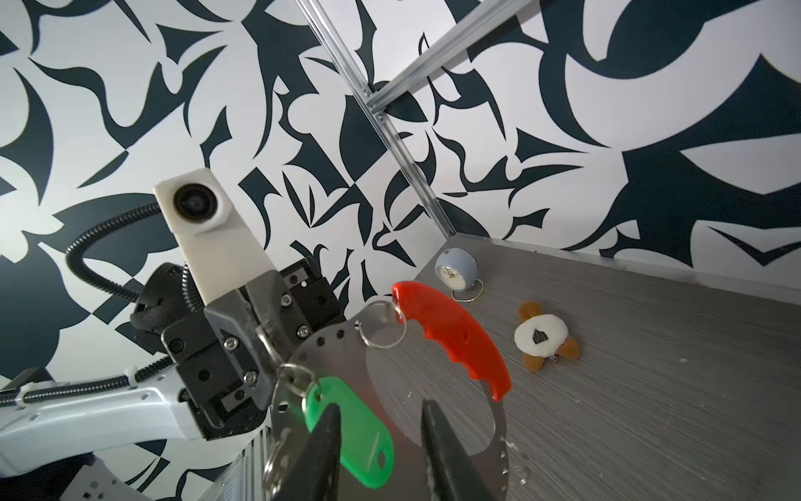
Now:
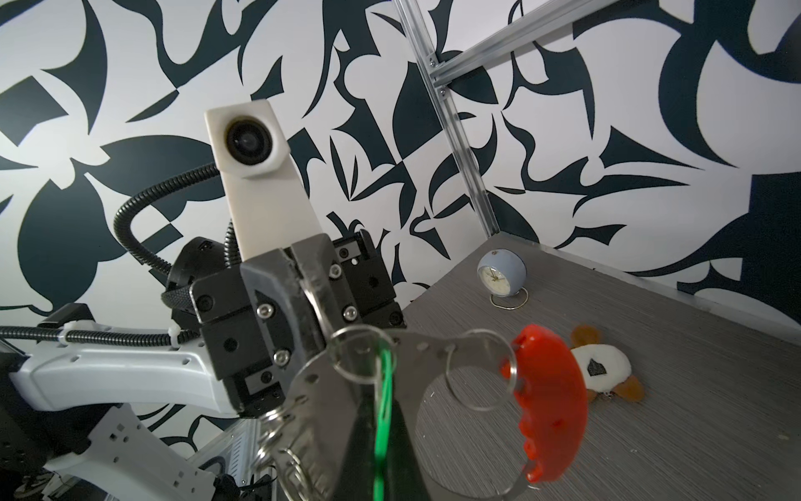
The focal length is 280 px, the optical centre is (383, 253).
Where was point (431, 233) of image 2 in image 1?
[393, 245]
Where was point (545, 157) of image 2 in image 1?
[475, 161]
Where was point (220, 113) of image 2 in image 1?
moved
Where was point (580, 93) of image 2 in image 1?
[486, 104]
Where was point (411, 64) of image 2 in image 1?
[348, 97]
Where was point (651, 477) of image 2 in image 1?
[592, 420]
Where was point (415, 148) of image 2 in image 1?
[365, 169]
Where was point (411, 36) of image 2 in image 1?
[344, 73]
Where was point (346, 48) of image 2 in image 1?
[285, 91]
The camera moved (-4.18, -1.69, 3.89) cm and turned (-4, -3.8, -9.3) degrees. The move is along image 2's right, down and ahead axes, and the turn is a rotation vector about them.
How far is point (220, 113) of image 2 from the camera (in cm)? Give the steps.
Same point in image 1: it moved, so can't triangulate
Depth by eye ≈ 13.6 cm
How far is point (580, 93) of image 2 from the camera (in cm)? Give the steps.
Same point in image 1: (486, 104)
Lens distortion: small, but non-square pixels can throw off triangulation
Depth by eye ≈ 41.3 cm
